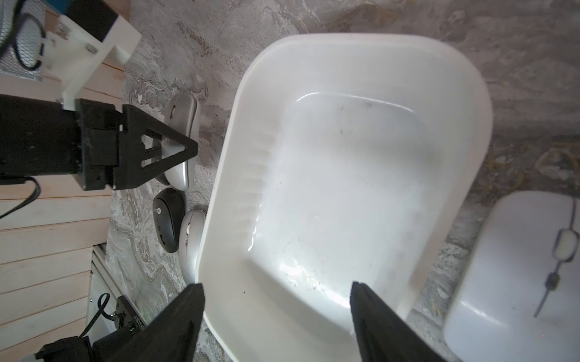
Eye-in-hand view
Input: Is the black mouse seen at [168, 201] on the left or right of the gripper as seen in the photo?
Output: left
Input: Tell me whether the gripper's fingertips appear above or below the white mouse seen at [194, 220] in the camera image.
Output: below
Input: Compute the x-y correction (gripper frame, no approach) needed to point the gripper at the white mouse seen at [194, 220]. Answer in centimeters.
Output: left: 11.9 cm, then down: 8.7 cm
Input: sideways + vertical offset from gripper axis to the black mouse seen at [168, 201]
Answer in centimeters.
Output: left: 17.1 cm, then down: 8.0 cm
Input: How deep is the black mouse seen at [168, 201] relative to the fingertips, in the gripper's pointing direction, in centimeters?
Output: 19.9 cm
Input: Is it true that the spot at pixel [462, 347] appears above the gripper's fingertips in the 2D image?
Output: no
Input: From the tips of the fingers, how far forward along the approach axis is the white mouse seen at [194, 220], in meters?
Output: 0.165 m
